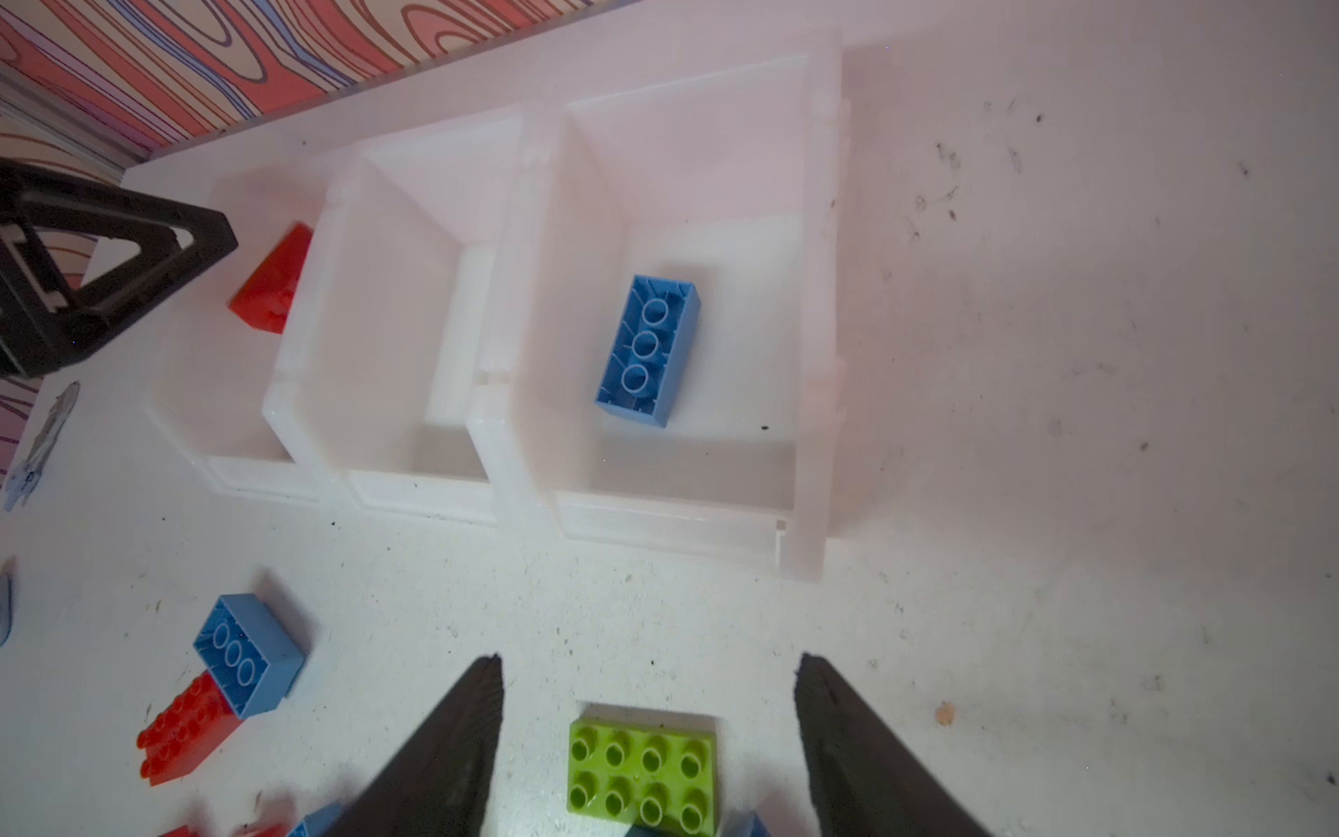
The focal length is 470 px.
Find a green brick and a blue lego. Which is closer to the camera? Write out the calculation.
Green brick: pixel (616, 789), depth ≈ 19.1 cm
Blue lego: pixel (657, 326), depth ≈ 22.2 cm
Comparison: 19.1 < 22.2
Closer to the camera: green brick
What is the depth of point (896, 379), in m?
0.205
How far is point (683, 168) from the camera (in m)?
0.220
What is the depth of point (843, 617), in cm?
18.9
